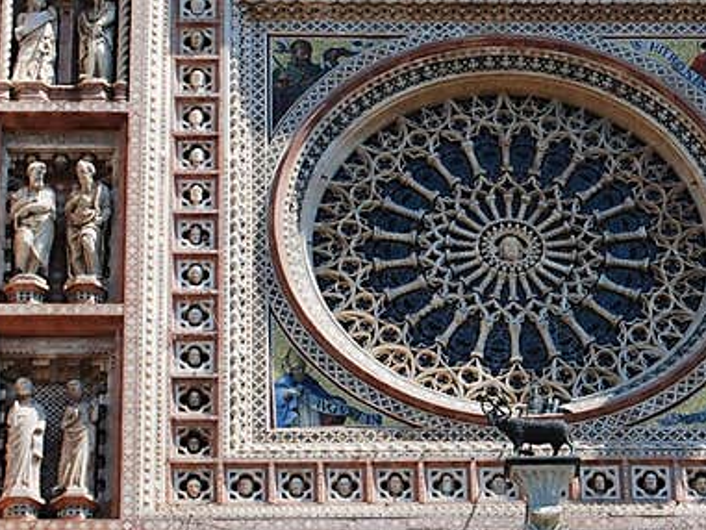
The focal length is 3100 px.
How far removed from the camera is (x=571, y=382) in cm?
2238

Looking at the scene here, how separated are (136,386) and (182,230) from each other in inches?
57.8

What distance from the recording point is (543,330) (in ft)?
74.2

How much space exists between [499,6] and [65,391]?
4.65m

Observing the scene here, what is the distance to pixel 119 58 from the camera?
927 inches

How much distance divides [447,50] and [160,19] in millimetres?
2196

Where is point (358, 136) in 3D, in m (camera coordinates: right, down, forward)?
(0.04, -0.97, 23.49)

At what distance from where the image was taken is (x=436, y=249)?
23000 mm

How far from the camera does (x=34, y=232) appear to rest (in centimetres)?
2257

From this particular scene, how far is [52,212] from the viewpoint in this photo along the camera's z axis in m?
22.8

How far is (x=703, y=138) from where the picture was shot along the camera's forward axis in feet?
77.0

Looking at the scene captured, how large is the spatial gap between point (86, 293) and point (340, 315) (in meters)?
1.86

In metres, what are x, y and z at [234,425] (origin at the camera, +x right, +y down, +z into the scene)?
(-0.84, 1.13, 21.89)

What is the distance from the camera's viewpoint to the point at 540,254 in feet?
75.4

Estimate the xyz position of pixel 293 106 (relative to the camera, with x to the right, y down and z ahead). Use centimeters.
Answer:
(-45, -120, 2347)

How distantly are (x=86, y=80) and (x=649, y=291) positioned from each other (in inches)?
177

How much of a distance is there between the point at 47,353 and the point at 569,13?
4.96 meters

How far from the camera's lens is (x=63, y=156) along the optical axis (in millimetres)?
23090
